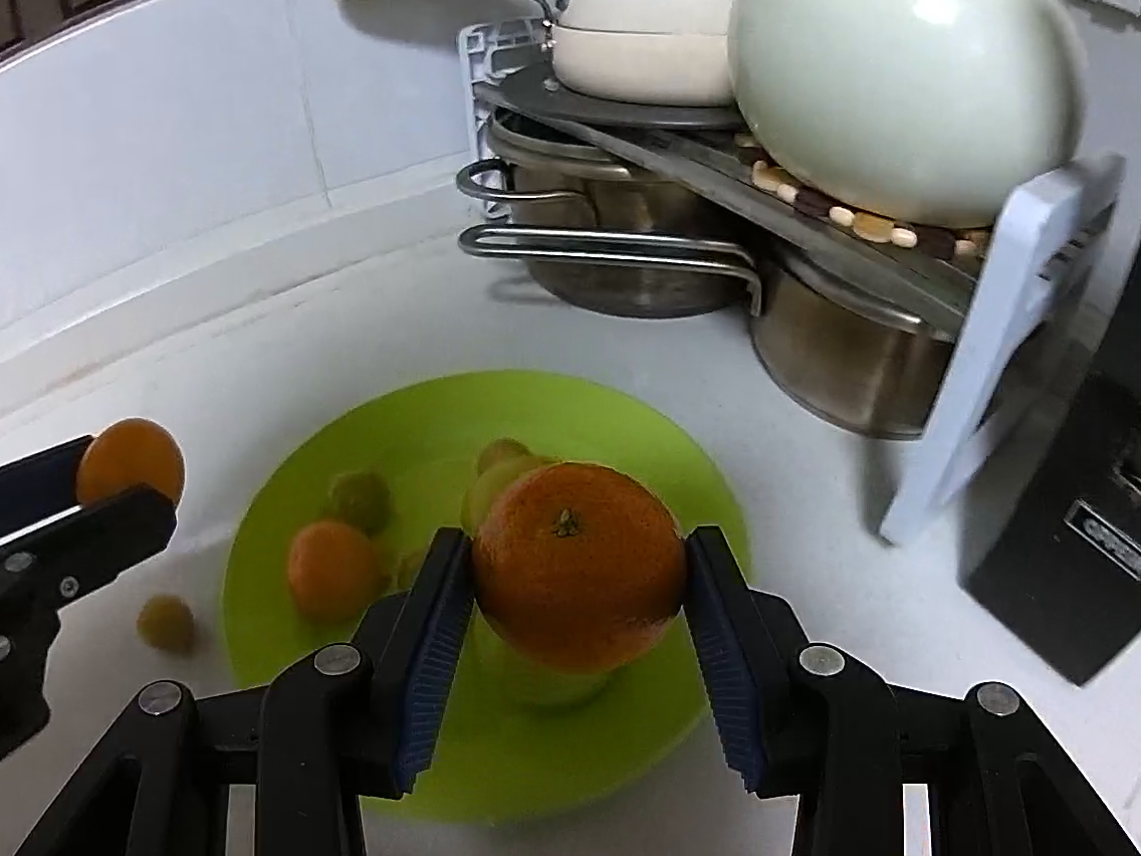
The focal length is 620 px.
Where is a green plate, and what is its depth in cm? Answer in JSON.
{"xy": [504, 757], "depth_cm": 17.9}
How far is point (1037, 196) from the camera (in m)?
0.139
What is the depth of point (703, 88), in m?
0.297
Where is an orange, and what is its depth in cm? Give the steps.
Location: (577, 553)
Endpoints: (474, 568), (684, 568)
Span in pixels = 684 - 474 = 210 px
Real span ≈ 3.8 cm
Distance from the camera = focal length * real span / span in pixels = 620 * 3.8 / 210 = 11.2 cm
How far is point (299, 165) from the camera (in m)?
0.416
